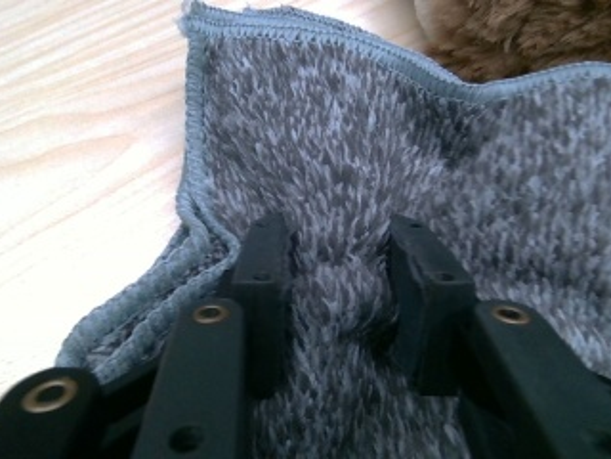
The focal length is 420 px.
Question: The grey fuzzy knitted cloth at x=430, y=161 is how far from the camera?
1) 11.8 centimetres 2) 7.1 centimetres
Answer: 1) 11.8 centimetres

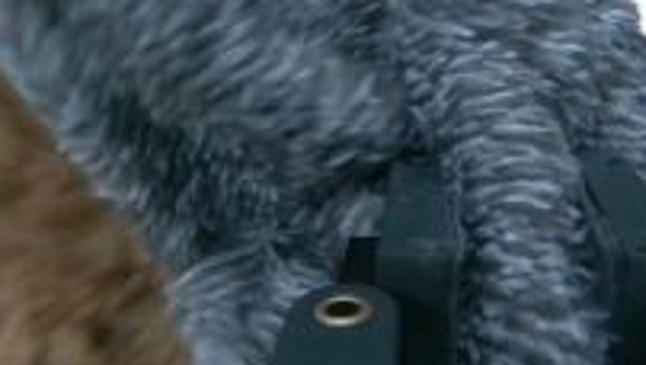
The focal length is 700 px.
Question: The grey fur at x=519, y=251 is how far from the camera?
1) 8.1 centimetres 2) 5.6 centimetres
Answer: 1) 8.1 centimetres

